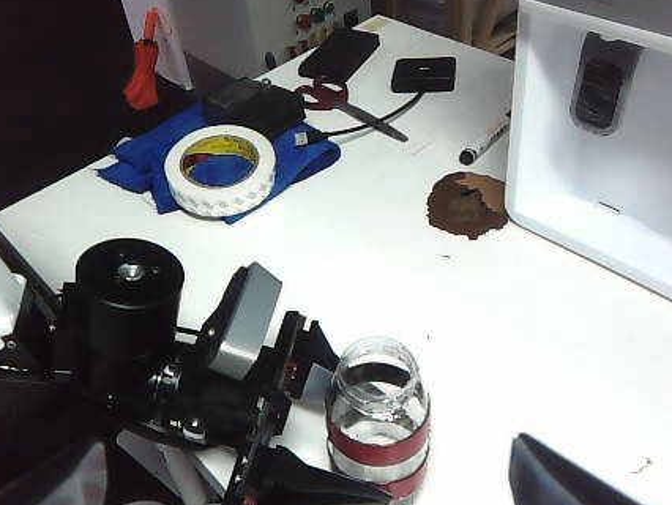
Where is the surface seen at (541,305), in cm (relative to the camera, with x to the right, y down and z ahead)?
(17.0, 4.4, 60.7)

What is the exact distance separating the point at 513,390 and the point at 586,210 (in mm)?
201

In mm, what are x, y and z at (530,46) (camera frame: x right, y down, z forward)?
(148, -157, 562)

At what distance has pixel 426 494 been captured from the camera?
0.491m

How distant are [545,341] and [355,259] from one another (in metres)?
0.185

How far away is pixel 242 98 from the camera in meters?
0.808

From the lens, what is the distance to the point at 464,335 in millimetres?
590

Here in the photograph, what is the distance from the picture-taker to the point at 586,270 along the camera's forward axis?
24.84 inches

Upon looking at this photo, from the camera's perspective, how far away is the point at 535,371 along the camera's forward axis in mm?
557

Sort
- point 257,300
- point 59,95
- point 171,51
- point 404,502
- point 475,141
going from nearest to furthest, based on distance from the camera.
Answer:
point 257,300
point 404,502
point 475,141
point 171,51
point 59,95

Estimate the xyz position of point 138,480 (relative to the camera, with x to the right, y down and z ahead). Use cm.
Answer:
(-36.8, 42.4, 131.1)

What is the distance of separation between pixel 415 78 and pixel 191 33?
5.069ft

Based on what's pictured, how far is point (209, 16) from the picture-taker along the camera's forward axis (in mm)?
2122

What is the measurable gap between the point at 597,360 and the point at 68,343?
0.385 metres

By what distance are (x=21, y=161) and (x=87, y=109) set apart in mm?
317

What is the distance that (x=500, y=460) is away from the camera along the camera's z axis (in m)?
0.504

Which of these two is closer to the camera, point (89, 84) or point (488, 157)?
point (488, 157)

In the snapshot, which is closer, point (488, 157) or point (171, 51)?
point (488, 157)

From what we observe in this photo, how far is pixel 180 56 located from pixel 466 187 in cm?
185.7

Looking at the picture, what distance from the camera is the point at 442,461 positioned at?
0.507m

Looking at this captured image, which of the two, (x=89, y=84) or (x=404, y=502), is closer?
(x=404, y=502)

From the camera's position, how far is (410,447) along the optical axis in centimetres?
43.2

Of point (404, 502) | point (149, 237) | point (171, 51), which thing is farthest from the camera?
point (171, 51)
